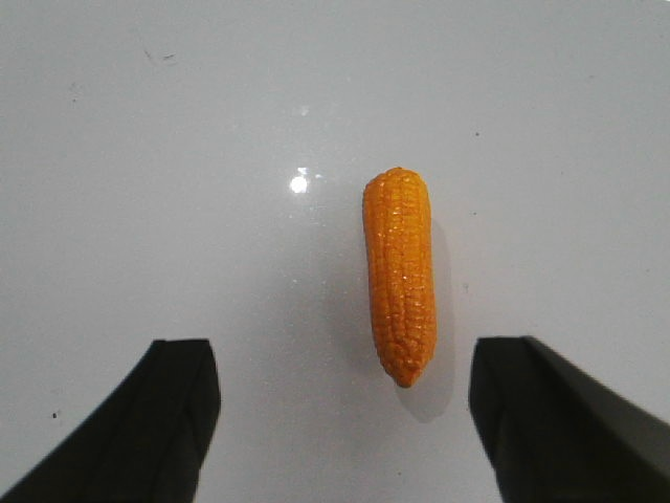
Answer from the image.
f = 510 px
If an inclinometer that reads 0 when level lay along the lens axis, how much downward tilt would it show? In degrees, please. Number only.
66
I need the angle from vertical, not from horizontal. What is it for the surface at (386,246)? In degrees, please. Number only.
70
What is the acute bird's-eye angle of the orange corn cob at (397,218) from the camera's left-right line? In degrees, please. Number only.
88
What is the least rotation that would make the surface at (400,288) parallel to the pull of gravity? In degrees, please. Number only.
85
